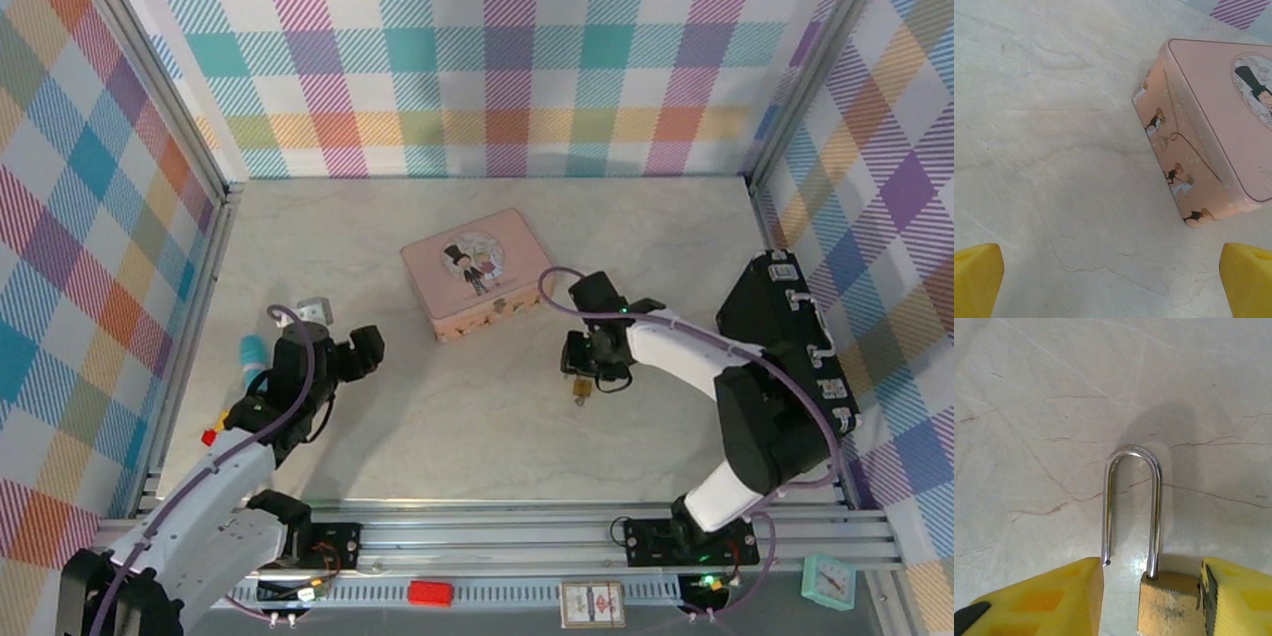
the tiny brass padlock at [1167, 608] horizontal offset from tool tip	Right by 7 mm
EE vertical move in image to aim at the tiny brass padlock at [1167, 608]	Down
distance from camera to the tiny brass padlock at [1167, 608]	108 mm
